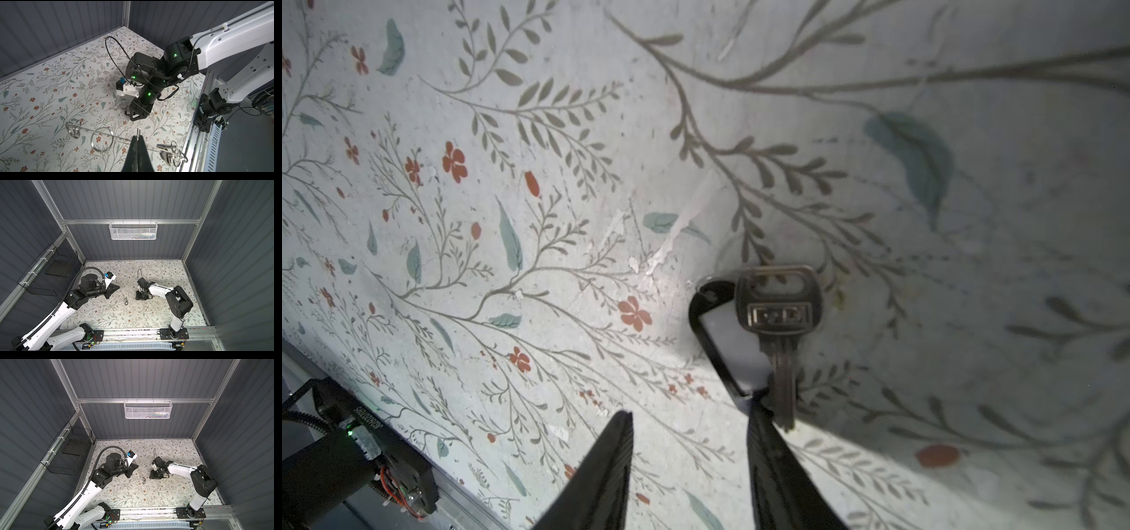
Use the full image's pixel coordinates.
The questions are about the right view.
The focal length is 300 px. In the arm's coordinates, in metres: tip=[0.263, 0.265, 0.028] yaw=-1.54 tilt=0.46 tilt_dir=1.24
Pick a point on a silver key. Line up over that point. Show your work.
Silver key: at (780, 316)
Going straight down, the gripper lands at: (709, 387)
Offset right in the image ≈ 0.024 m
Offset up in the image ≈ 0.035 m
Image right, in the arm's axes = (cos(yaw), sin(yaw)) = (cos(-1.54), sin(-1.54)) = (0.031, -1.000)
Image up, in the arm's axes = (-sin(yaw), cos(yaw)) = (1.000, 0.031)
Move = offset right × image right + offset up × image up = 0.024 × (0.031, -1.000) + 0.035 × (1.000, 0.031) = (0.036, -0.023) m
New position = tip + move = (0.263, 0.265) + (0.036, -0.023) = (0.299, 0.242) m
Distance to move = √(0.036² + (-0.023)²) = 0.043 m
Lined up to begin with (within 0.02 m)? 0.043 ≥ 0.02, so no
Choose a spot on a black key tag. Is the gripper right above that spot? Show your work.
Black key tag: at (712, 338)
Going straight down, the gripper lands at: (709, 387)
Offset right in the image ≈ 0.003 m
Offset up in the image ≈ 0.022 m
Image right, in the arm's axes = (cos(yaw), sin(yaw)) = (cos(-1.54), sin(-1.54)) = (0.031, -1.000)
Image up, in the arm's axes = (-sin(yaw), cos(yaw)) = (1.000, 0.031)
Move = offset right × image right + offset up × image up = 0.003 × (0.031, -1.000) + 0.022 × (1.000, 0.031) = (0.022, -0.002) m
New position = tip + move = (0.263, 0.265) + (0.022, -0.002) = (0.285, 0.263) m
Distance to move = √(0.022² + (-0.002)²) = 0.022 m
Lined up (within 0.02 m)? 0.022 ≥ 0.02, so no
